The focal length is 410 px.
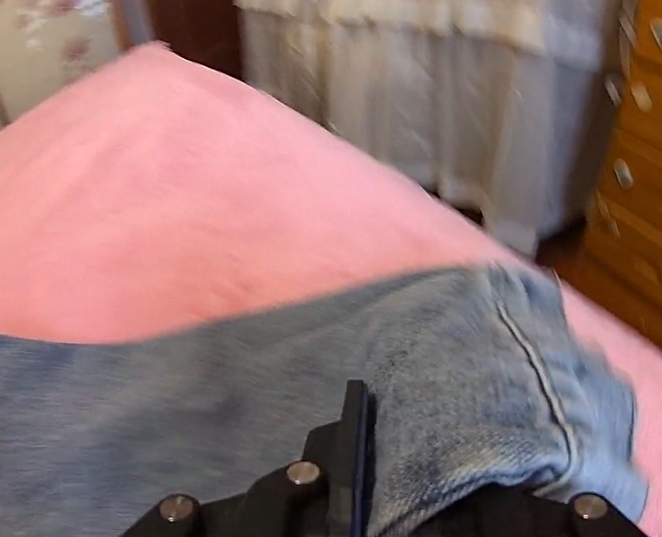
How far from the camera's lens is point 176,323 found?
24.3 centimetres

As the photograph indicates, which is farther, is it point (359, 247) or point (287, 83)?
point (287, 83)

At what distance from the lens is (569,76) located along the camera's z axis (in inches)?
24.31

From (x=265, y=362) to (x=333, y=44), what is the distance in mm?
1013

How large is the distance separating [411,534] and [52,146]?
0.818m

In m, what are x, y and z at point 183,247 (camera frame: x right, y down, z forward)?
(-0.110, -0.017, 0.294)

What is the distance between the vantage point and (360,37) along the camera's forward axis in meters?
0.902

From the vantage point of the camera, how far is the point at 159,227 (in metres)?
0.318

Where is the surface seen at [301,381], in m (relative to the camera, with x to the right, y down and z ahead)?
(-0.014, 0.050, 0.179)

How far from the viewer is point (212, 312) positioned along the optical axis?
243mm

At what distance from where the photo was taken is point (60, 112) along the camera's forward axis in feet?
2.741

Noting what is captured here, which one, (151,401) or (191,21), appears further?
(191,21)

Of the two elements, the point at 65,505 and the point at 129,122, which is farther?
the point at 129,122

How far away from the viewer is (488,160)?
82.1cm

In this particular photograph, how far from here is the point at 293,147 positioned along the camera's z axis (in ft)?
1.221

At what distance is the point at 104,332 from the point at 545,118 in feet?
2.469

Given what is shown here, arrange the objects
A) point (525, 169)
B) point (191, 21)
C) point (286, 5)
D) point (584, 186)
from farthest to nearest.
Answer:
point (191, 21), point (286, 5), point (584, 186), point (525, 169)

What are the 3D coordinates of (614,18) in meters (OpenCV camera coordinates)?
(0.502, -0.478, 0.521)

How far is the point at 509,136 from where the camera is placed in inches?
28.14

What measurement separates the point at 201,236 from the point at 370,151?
82.5cm

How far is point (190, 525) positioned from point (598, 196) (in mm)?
870

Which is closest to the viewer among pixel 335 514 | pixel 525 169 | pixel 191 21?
pixel 335 514

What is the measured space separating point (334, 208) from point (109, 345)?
0.592 feet
